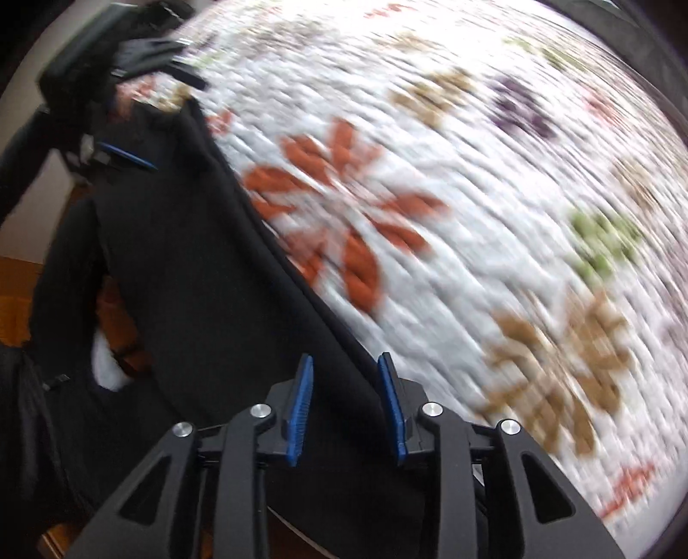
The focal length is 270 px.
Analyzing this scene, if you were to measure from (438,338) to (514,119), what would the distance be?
8.52 inches

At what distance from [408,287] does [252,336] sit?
0.390 ft

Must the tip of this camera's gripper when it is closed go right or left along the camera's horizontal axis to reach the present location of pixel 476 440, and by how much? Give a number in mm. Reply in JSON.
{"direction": "right", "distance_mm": 42}

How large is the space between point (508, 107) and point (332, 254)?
22.8 centimetres

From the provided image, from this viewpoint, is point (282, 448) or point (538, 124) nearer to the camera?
point (282, 448)

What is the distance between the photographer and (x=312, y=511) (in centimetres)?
15.2

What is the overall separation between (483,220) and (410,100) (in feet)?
0.46

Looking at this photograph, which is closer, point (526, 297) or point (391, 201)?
point (526, 297)

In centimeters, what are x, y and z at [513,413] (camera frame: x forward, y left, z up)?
(14.7, -12.4, -8.9)

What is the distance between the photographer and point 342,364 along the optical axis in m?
0.17

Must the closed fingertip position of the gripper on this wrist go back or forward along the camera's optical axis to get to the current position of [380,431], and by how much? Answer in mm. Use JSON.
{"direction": "forward", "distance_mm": 28}

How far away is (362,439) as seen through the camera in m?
0.16

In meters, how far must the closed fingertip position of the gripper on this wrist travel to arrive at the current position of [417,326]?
0.07

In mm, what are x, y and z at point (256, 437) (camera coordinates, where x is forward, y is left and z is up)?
(68, 27, -44)

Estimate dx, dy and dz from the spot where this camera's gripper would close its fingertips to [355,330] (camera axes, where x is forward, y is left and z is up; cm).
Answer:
(5.8, -0.7, 0.8)

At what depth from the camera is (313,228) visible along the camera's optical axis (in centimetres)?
20.7

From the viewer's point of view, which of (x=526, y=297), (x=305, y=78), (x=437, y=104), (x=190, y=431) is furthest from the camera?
(x=305, y=78)

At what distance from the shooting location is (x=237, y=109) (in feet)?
0.84

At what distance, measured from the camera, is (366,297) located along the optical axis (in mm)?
188

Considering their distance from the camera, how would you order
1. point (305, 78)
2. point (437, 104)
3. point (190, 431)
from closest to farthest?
point (190, 431) < point (437, 104) < point (305, 78)

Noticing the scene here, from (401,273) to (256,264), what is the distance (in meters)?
0.11

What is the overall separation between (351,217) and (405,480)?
204 millimetres

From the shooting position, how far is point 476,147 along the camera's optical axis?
0.582ft

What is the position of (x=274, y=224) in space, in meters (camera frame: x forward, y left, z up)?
(0.215, 0.060, 0.057)

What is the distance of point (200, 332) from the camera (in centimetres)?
19.5

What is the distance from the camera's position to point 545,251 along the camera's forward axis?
0.15m

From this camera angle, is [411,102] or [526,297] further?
[411,102]
